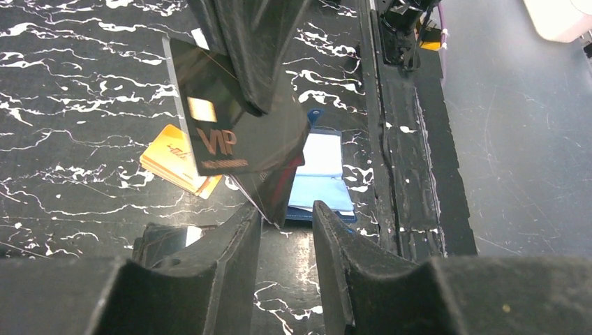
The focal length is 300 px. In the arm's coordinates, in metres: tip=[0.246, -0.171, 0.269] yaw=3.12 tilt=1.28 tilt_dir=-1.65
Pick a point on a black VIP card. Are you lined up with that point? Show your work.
Black VIP card: pixel (247, 139)
Where the gripper would land if lowered vertically: (246, 260)
Error right in the picture ~ -0.022 m
Error up in the picture ~ 0.027 m
Picture right, in the arm's axes = (cos(yaw), sin(yaw)) = (cos(3.12), sin(3.12)) = (-1.000, 0.022)
Picture up, in the arm's axes = (-sin(yaw), cos(yaw)) = (-0.022, -1.000)
Move = error right * picture right + error up * picture up = -0.022 * (-1.000, 0.022) + 0.027 * (-0.022, -1.000) = (0.021, -0.027) m
New position = tip + move = (0.246, -0.171) + (0.021, -0.027) = (0.267, -0.198) m
Length of the move = sqrt(0.021**2 + (-0.027)**2) = 0.034 m
Lined up (within 0.02 m)? 0.034 >= 0.02, so no
